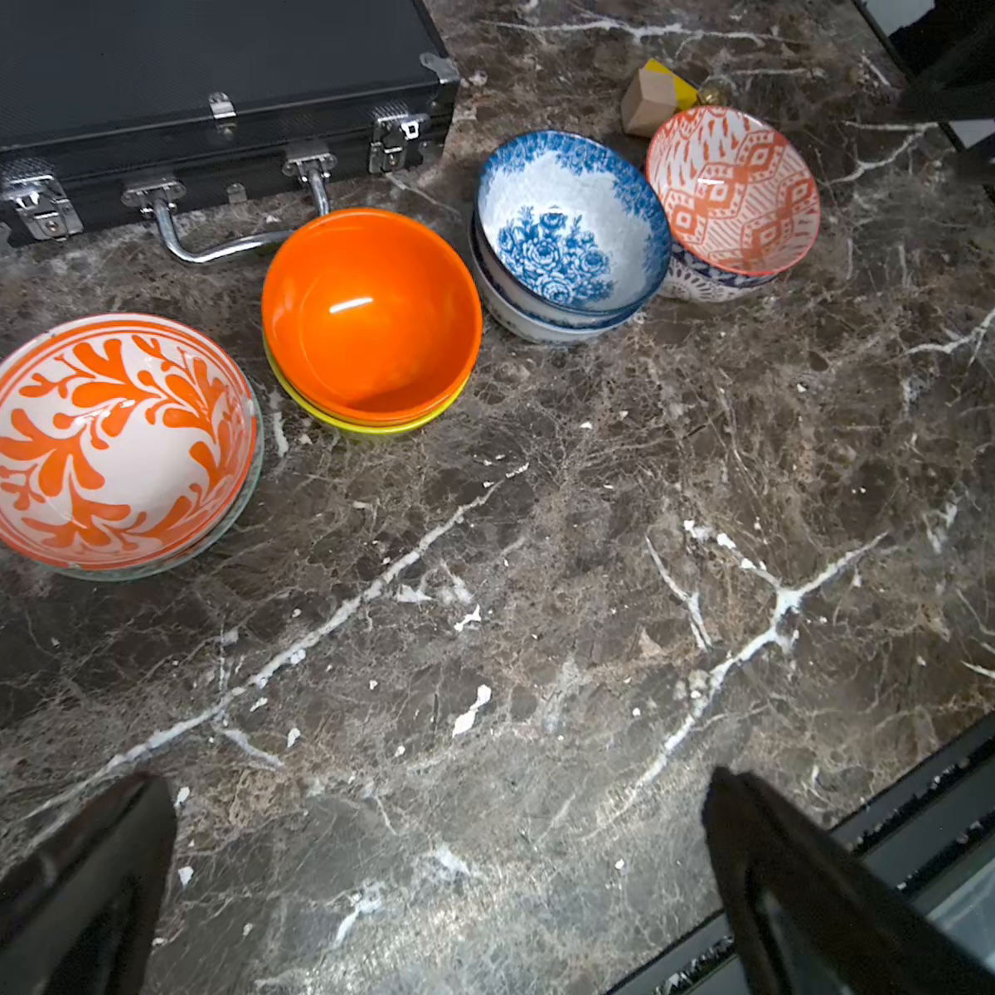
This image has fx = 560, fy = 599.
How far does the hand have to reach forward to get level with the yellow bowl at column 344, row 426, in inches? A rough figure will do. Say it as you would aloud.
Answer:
Eight inches.
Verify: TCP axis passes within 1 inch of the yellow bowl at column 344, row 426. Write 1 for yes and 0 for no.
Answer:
0
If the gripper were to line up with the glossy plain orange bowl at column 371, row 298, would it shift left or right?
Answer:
Left.
